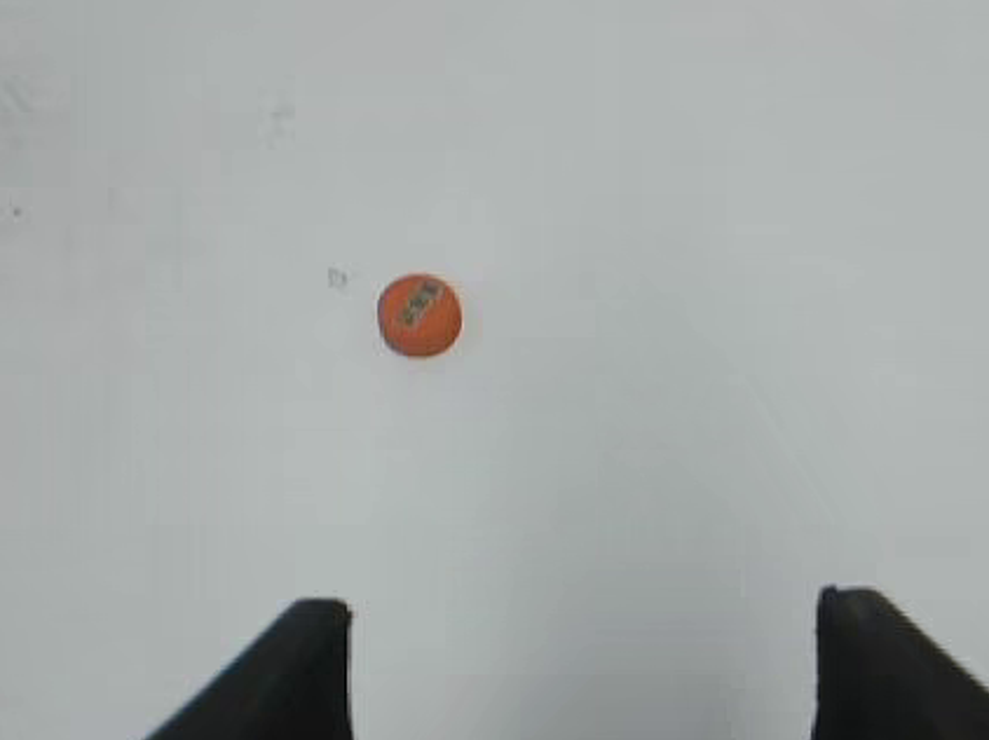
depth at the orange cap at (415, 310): 0.402 metres
